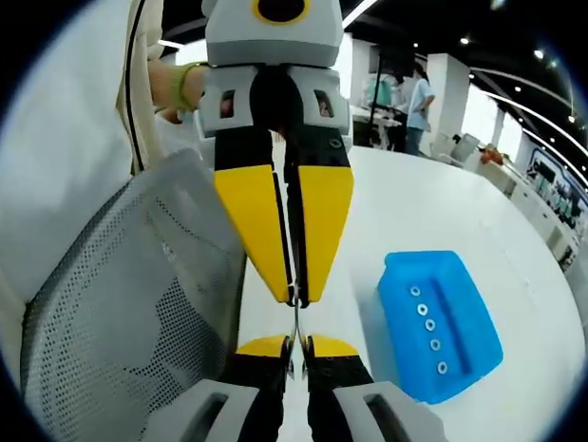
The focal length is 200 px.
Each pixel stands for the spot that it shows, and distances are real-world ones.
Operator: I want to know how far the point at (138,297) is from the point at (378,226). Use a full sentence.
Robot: The segment joining the point at (138,297) and the point at (378,226) has a length of 0.347 m.
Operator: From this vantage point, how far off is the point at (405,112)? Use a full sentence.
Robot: Seen from the camera, the point at (405,112) lies at a depth of 1.630 m.
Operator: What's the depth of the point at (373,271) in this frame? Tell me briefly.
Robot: The point at (373,271) is at a depth of 0.246 m.
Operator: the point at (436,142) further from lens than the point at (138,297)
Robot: yes
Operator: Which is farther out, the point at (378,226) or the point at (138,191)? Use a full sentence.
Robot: Of the two, the point at (378,226) and the point at (138,191), the farther is the point at (378,226).
